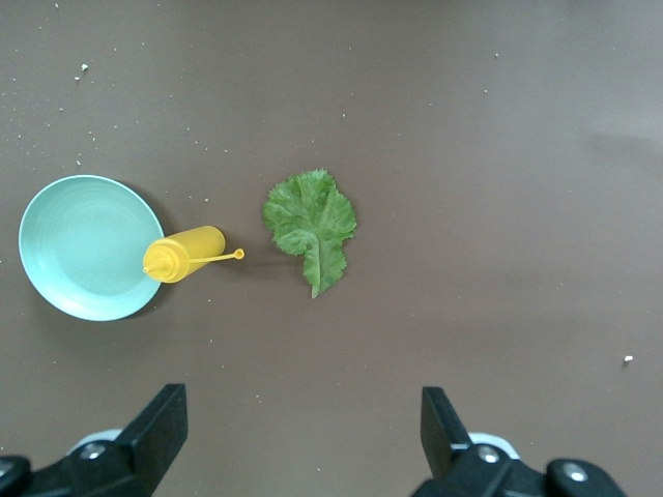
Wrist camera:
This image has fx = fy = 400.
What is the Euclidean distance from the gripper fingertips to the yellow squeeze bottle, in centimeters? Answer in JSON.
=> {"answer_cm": 29.2}
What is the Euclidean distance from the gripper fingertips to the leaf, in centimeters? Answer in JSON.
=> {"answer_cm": 38.8}
